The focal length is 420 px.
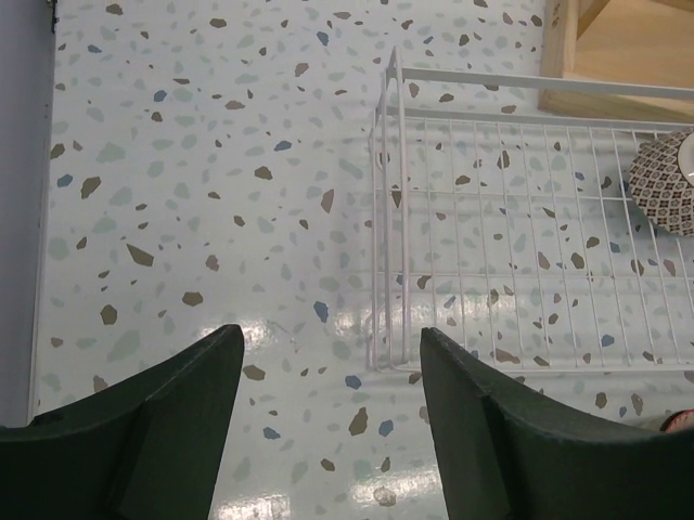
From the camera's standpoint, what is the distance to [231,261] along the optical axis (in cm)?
41.7

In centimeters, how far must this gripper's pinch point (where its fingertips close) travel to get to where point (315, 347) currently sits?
26.2

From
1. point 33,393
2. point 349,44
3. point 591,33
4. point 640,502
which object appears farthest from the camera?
point 591,33

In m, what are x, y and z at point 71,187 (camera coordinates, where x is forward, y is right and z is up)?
(0.418, -0.283, 0.076)

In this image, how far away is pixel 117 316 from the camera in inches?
15.35

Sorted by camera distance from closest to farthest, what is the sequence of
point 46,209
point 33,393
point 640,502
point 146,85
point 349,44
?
point 640,502
point 33,393
point 46,209
point 146,85
point 349,44

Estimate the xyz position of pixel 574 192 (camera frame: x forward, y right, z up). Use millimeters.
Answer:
(483, 254, 82)

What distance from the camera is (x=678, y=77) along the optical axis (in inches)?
21.38

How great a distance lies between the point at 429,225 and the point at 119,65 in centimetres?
38.4

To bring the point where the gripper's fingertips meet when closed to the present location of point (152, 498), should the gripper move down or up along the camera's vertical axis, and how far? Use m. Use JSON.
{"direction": "down", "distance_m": 0.021}

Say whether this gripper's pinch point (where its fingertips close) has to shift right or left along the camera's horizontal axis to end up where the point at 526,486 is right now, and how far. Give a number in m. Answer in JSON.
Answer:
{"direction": "right", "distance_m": 0.034}

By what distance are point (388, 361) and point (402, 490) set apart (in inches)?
4.50

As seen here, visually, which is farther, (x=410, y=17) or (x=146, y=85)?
(x=410, y=17)

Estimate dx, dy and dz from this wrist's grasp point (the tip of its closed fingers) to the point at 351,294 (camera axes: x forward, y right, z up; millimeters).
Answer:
(273, 6, -6)

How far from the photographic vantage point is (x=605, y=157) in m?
0.501

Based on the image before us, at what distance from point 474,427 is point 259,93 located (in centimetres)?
46.5

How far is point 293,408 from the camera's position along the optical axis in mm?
386

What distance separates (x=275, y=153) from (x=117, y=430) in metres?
0.415

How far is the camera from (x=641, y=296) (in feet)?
1.492

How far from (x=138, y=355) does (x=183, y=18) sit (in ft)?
1.261

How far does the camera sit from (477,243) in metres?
0.452

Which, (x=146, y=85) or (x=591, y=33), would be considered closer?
(x=146, y=85)

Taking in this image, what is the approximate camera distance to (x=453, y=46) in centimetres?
52.2

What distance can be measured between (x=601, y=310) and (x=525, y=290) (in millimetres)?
86

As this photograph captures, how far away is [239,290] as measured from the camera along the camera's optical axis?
41.0 cm

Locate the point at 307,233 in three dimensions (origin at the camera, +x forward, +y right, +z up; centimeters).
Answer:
(43.3, -4.8, 3.1)
